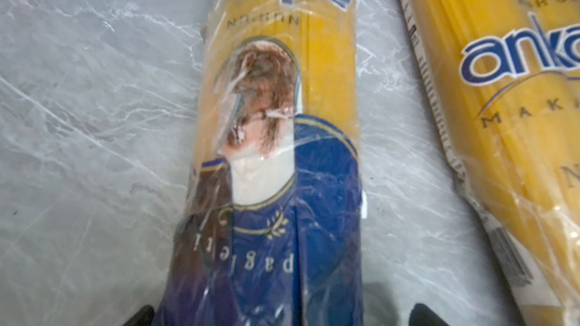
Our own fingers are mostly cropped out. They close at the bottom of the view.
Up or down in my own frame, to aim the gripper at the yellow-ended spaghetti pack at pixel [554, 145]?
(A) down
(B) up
B
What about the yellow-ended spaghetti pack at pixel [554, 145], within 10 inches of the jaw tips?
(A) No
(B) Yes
B
